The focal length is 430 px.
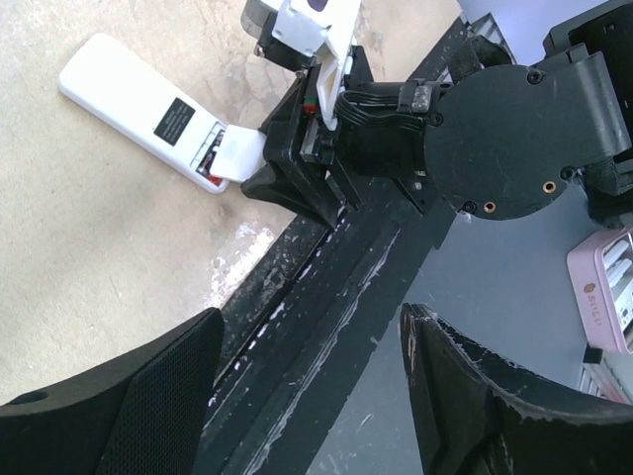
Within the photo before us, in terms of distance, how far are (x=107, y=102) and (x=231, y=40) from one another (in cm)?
13.9

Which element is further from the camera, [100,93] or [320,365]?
[320,365]

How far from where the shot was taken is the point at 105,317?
0.973ft

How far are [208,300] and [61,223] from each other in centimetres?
11.4

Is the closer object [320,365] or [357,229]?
[320,365]

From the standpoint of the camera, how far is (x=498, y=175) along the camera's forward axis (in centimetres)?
15.3

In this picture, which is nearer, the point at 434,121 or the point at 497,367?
the point at 497,367

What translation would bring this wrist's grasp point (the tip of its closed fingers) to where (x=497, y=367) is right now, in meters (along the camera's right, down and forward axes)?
(0.038, 0.002, -0.061)

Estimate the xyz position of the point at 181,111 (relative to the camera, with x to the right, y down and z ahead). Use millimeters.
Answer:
(-103, -96, 330)

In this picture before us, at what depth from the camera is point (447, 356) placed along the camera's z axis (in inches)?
3.69

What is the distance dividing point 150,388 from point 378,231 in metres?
0.38

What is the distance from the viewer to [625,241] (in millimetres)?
747

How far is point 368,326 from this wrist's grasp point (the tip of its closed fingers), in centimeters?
28.6

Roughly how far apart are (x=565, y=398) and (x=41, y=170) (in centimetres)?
32.0

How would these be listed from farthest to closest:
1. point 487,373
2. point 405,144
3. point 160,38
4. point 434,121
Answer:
point 160,38
point 405,144
point 434,121
point 487,373

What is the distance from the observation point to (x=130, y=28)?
0.34 metres

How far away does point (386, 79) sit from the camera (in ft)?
1.66

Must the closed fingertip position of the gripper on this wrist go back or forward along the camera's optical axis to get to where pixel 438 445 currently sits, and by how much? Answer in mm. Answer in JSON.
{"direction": "back", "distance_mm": 48}

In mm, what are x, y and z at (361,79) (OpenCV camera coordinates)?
(27, -93, 249)

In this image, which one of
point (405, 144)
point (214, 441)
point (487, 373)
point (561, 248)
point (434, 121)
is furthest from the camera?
point (561, 248)

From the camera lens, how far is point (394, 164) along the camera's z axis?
240 mm

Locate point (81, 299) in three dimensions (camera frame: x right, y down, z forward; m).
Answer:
(-0.156, 0.041, 0.290)

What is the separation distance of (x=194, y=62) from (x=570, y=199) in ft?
2.25

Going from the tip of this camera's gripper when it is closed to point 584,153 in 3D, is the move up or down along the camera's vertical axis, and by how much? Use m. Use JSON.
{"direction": "up", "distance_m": 0.054}

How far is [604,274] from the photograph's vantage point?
2.181ft

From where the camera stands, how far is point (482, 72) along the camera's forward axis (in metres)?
0.14

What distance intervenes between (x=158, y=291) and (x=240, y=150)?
12.3cm
